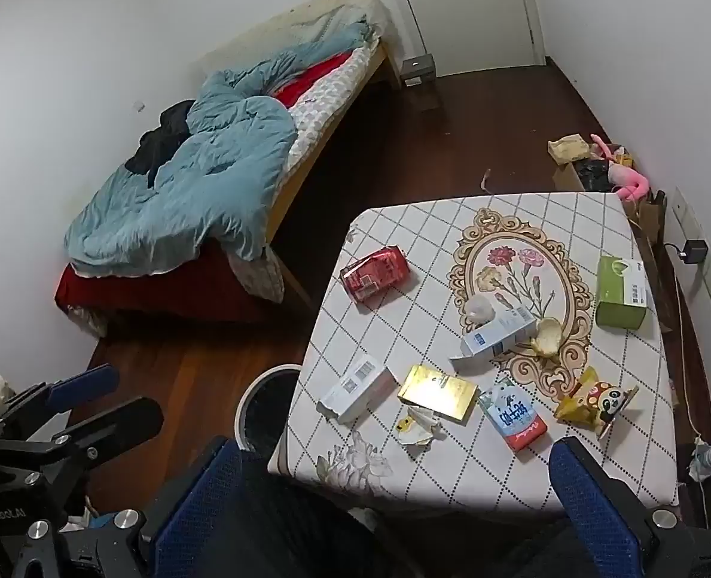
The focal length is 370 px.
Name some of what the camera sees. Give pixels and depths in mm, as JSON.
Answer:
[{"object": "can", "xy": [375, 279], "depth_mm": 613}]

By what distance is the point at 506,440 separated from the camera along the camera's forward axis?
0.394 m

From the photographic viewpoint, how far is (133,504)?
110.3 centimetres

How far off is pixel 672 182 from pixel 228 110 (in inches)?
72.54

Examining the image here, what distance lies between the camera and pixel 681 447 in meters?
0.541

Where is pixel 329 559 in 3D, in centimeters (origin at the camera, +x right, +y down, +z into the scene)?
(-5.4, 43.1, 47.8)

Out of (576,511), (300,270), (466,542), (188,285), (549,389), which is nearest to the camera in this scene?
(576,511)

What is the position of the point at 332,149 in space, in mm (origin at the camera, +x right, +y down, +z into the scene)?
(-152, -855, 2145)

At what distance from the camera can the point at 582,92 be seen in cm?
147.2

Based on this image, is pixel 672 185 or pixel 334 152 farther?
pixel 334 152

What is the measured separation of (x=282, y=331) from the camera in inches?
52.47

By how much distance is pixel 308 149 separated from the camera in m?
1.248

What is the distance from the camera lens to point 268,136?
4.038ft

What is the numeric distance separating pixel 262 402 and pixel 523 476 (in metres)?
0.674

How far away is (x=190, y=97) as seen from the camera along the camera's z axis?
2590 millimetres

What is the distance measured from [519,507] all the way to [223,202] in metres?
0.979

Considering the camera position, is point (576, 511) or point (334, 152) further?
point (334, 152)

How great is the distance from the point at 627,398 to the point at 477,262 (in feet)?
1.124
